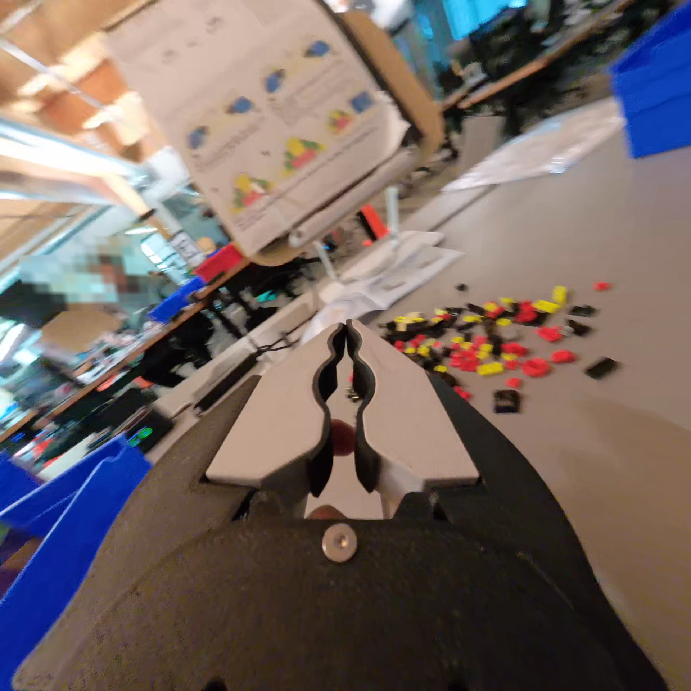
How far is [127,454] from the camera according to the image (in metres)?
0.281

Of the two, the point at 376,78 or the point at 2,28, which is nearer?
the point at 376,78

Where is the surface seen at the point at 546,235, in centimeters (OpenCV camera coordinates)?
(22.8, -12.5, 32.9)

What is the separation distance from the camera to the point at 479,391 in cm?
22.4

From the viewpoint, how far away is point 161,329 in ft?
5.539

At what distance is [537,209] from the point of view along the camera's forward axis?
38.4 cm

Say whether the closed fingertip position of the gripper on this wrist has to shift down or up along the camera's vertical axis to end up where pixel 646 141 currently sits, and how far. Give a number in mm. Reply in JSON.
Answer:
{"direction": "up", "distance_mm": 214}

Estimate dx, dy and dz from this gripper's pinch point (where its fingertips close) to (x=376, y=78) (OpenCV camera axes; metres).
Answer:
(0.043, -0.357, 0.251)

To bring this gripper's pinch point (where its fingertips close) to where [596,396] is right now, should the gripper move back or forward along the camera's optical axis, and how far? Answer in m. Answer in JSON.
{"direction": "forward", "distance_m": 0.023}

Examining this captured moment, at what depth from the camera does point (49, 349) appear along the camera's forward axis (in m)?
1.624

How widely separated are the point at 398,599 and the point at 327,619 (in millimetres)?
11

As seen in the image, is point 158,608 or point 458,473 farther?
point 458,473

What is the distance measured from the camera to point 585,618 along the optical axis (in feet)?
0.147

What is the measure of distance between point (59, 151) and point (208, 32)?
458.6 cm

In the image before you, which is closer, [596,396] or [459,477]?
[459,477]

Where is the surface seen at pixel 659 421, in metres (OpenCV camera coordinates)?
(0.162, 0.039, 0.150)

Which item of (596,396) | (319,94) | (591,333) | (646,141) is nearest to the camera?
(596,396)

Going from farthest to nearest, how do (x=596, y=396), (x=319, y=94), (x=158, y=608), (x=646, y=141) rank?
(x=319, y=94), (x=646, y=141), (x=596, y=396), (x=158, y=608)

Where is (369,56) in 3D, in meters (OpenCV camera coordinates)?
(0.034, -0.404, 0.405)

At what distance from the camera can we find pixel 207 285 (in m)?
1.666

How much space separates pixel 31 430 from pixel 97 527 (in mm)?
2273

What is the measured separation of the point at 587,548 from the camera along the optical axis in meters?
0.131

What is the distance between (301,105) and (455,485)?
50.6 cm

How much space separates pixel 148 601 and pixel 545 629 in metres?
0.058

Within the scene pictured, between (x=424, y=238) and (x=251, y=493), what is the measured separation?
0.535 m

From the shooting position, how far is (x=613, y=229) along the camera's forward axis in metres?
0.276

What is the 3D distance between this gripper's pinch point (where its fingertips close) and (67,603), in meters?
0.268
